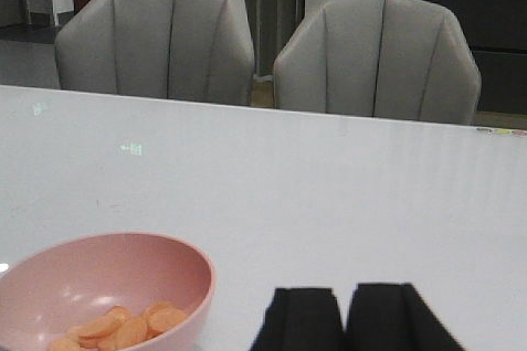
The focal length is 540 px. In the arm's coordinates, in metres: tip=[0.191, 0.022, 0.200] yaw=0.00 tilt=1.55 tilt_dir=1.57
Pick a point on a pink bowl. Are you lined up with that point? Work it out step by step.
Pink bowl: at (65, 285)
Where the gripper would land if lowered straight down: (345, 327)
Error right in the picture ≈ -0.185 m
Error up in the picture ≈ 0.223 m
Picture right, in the arm's axes = (cos(yaw), sin(yaw)) = (cos(0.00), sin(0.00)) = (1.000, 0.000)
Picture up, in the arm's axes = (-sin(yaw), cos(yaw)) = (0.000, 1.000)
Move = error right × picture right + error up × picture up = -0.185 × (1.000, 0.000) + 0.223 × (0.000, 1.000) = (-0.185, 0.223) m
New position = tip + move = (0.191, 0.022) + (-0.185, 0.223) = (0.006, 0.245) m
Length of the move = √((-0.185)² + 0.223²) = 0.290 m
Lined up (within 0.02 m)? 0.290 ≥ 0.02, so no
